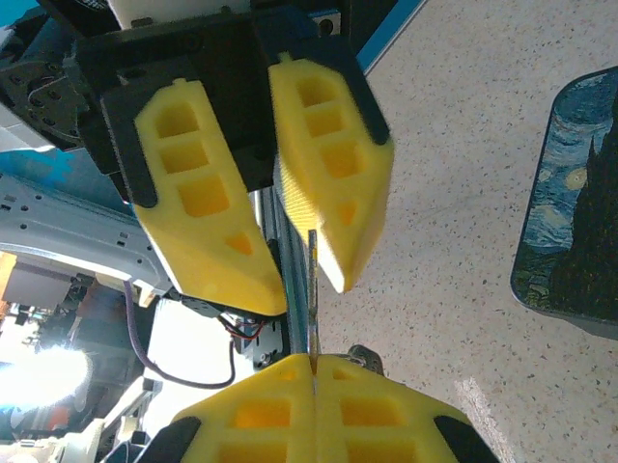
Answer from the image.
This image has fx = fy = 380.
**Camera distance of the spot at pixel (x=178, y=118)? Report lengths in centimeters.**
~10.2cm

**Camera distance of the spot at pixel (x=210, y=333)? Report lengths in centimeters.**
~68.0cm

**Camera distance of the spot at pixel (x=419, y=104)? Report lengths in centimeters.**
~43.0cm

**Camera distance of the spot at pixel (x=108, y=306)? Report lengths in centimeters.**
~337.3cm

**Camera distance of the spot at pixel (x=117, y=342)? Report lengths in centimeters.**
~333.3cm

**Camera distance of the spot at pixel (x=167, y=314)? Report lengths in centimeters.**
~95.3cm

